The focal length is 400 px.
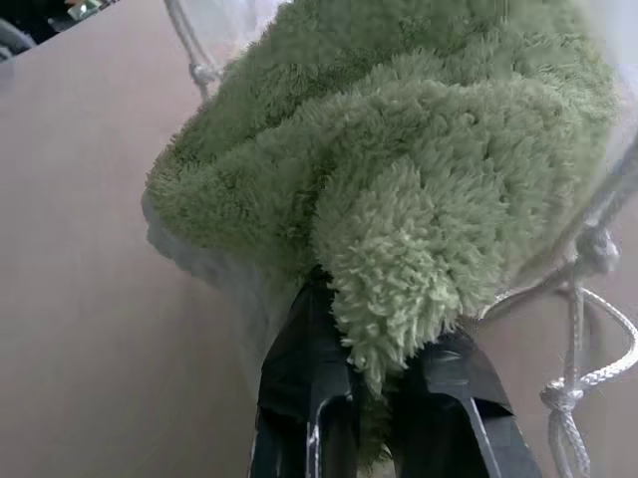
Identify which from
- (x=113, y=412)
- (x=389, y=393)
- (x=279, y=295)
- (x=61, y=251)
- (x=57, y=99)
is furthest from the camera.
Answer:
(x=57, y=99)

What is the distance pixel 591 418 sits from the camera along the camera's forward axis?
117 mm

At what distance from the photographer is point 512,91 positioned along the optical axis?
2.82 inches

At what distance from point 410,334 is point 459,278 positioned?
0.012 metres

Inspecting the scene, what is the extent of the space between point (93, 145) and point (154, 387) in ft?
0.700

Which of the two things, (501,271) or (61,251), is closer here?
(501,271)

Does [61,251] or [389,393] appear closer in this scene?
[389,393]

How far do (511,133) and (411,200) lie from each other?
2.2 centimetres

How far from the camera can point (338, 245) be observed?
0.067m

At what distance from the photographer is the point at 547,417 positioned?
0.393ft

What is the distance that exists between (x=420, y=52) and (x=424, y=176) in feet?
0.116

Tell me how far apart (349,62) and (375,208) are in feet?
0.139

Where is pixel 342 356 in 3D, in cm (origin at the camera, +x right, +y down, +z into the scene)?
(0.4, 1.7, 5.8)

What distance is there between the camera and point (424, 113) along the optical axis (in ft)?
0.236

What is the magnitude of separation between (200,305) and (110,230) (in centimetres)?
9.4

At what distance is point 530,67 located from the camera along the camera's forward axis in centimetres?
7.9

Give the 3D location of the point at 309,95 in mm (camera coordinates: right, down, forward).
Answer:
(-1, -33, 89)

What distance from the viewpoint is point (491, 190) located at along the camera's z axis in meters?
0.065

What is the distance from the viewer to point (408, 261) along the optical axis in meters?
0.061

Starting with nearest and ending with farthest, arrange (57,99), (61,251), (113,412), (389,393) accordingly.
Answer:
1. (389,393)
2. (113,412)
3. (61,251)
4. (57,99)

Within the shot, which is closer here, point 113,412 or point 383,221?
point 383,221

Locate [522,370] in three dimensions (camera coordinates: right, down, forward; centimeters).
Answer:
(6.9, 4.4, 12.9)

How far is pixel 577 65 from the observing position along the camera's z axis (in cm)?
7.9
